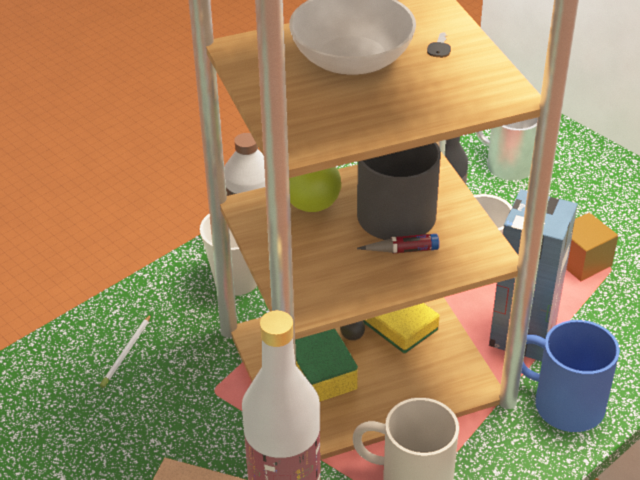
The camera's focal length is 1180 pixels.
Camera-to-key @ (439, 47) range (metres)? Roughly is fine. It's 1.2 m away.
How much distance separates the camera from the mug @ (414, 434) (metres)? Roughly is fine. Looks like 1.3 m.
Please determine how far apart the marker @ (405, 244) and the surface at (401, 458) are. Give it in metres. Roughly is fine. It comes to 0.2 m.
